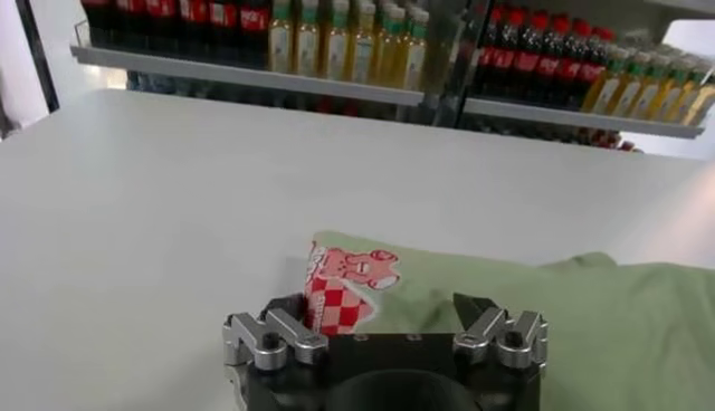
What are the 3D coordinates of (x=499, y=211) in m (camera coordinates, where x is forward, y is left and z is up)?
(0.408, -0.158, 0.000)

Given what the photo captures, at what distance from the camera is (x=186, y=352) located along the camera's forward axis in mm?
211

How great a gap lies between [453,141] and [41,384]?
1.706ft

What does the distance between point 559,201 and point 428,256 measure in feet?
0.799

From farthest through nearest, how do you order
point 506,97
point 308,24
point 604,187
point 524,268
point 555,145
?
1. point 506,97
2. point 308,24
3. point 555,145
4. point 604,187
5. point 524,268

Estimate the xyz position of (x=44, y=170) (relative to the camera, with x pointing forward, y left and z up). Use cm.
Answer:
(33.3, 28.6, 3.8)

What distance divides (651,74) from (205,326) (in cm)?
142.2

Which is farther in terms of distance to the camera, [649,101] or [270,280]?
[649,101]

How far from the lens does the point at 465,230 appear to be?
14.45 inches

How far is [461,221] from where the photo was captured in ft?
1.247

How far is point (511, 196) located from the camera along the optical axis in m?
0.446

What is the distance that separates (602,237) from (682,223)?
0.157m

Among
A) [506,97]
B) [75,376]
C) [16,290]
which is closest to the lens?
[75,376]

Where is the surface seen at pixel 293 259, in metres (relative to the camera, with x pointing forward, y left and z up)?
(0.291, 0.051, -0.038)

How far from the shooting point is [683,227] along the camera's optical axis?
454 mm

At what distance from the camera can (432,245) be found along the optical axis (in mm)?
337

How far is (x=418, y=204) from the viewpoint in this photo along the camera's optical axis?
0.394 m

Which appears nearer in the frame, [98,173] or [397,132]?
[98,173]

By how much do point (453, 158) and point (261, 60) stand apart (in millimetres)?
679

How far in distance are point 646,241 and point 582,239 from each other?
8.5 cm

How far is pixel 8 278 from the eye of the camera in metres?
0.232

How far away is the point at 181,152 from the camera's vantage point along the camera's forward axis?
40.2cm

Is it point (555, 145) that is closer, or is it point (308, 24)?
point (555, 145)
